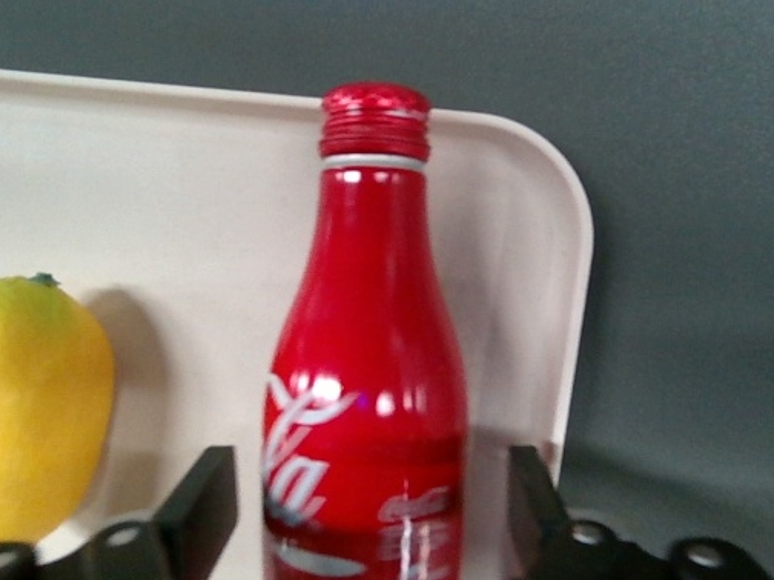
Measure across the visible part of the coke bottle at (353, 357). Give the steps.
Physical size ≈ 4.6 cm
Endpoints: (274, 354), (462, 362)
Size in pixels = √((462 - 274)² + (362 - 354)²) = 188 px
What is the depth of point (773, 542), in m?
0.17
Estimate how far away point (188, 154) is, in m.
0.20
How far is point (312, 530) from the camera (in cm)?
12.7
